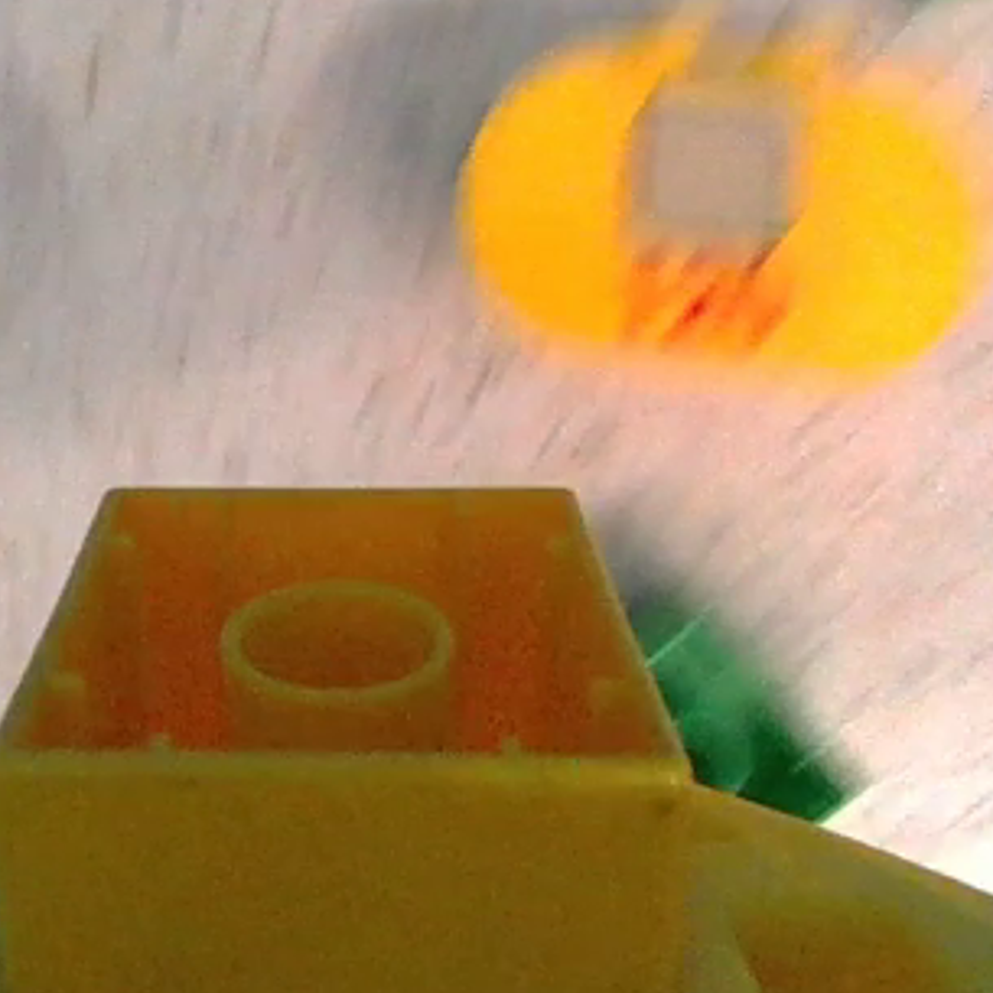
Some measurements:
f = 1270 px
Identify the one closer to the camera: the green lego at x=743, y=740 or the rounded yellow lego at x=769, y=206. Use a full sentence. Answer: Of the green lego at x=743, y=740 and the rounded yellow lego at x=769, y=206, the lower depth value goes to the rounded yellow lego.
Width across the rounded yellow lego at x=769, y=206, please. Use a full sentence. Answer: The width of the rounded yellow lego at x=769, y=206 is 4.0 centimetres.
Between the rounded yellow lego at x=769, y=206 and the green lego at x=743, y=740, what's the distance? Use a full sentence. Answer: Between the rounded yellow lego at x=769, y=206 and the green lego at x=743, y=740, the distance is 8.2 centimetres.
